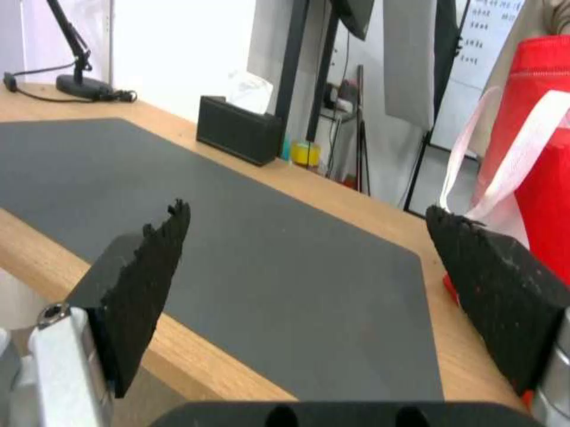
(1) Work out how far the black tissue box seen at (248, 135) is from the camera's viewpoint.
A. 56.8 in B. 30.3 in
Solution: B
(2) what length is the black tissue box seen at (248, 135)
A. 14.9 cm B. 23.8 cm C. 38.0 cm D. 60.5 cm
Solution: B
